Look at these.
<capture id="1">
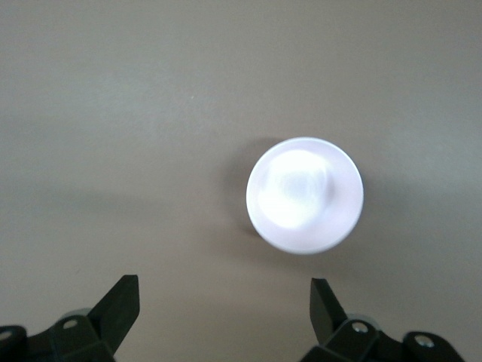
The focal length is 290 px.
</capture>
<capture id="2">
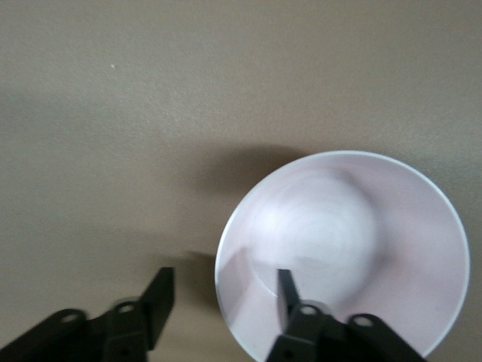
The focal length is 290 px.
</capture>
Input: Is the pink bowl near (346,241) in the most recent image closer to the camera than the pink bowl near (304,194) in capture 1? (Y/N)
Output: Y.
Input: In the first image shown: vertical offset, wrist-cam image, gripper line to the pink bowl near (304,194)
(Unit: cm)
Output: Up by 3.6 cm.
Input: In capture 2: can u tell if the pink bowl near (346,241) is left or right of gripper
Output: Right.
